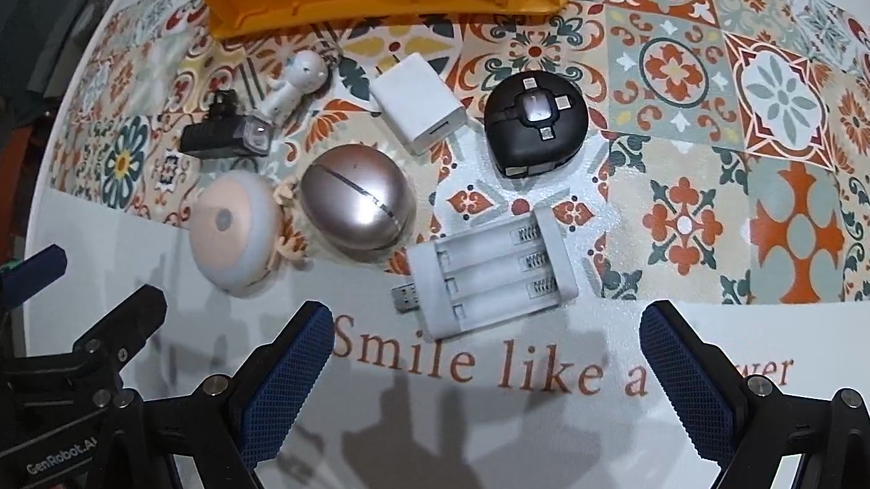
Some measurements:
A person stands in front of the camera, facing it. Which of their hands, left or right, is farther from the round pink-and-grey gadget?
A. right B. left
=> B. left
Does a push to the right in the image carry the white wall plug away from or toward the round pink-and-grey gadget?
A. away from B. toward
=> A. away from
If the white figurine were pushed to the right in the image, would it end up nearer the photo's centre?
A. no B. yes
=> B. yes
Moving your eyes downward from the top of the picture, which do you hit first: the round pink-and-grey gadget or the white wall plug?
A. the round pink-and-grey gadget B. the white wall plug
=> B. the white wall plug
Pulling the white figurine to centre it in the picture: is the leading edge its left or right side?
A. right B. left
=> A. right
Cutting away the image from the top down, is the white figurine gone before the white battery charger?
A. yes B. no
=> A. yes
